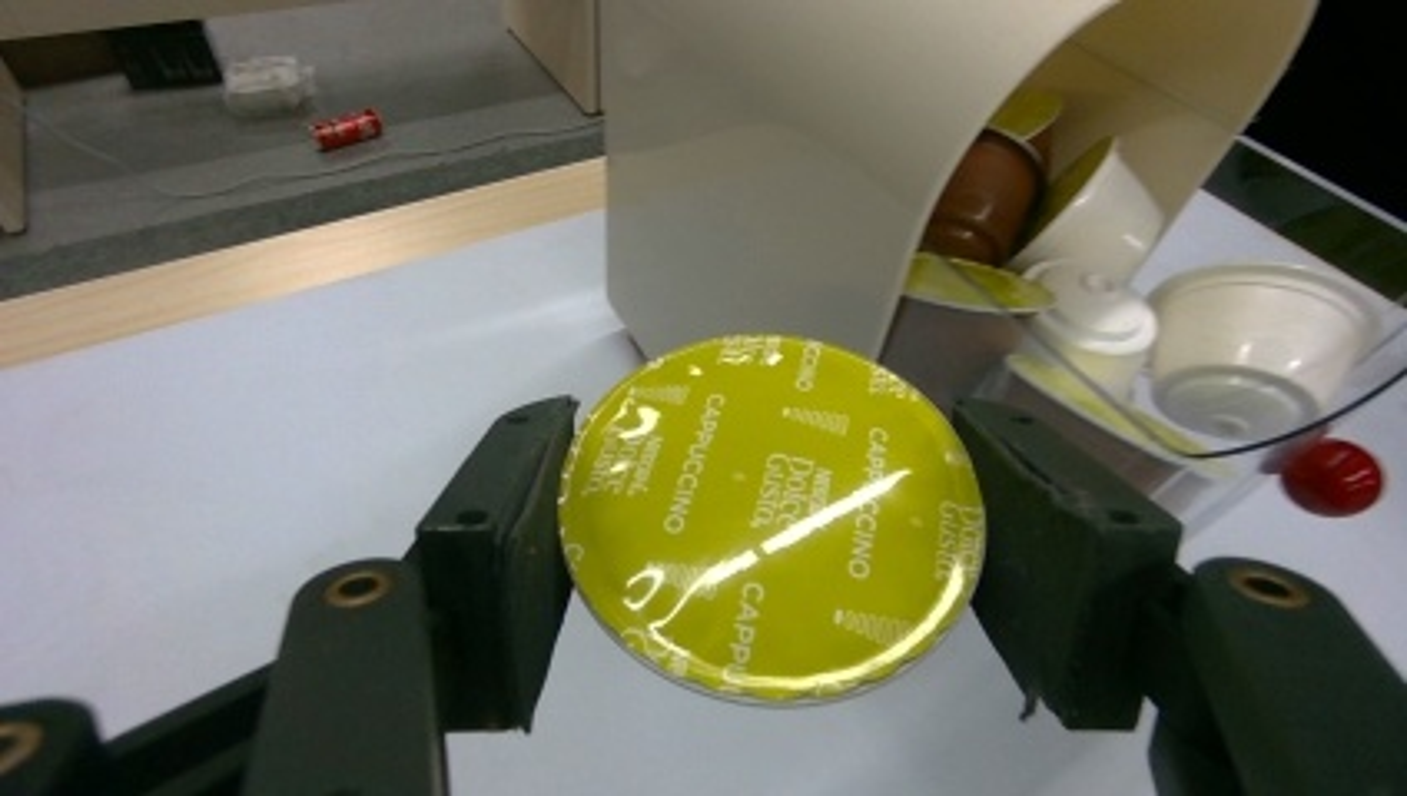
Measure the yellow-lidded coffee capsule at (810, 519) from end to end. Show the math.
True size ≈ 4.7 cm
Opposite edges: (562, 519), (983, 519)
Size in pixels = 983 - 562 = 421 px
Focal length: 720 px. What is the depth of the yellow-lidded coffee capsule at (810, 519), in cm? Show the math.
Distance = focal length × true size / size in pixels = 720 × 4.7 / 421 = 8.0 cm
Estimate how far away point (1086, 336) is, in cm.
18.7
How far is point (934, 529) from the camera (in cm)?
7.8
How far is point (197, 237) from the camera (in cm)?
135.0
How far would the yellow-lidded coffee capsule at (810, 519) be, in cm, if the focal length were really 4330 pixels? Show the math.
Distance = focal length × true size / size in pixels = 4330 × 4.7 / 421 = 48.3 cm
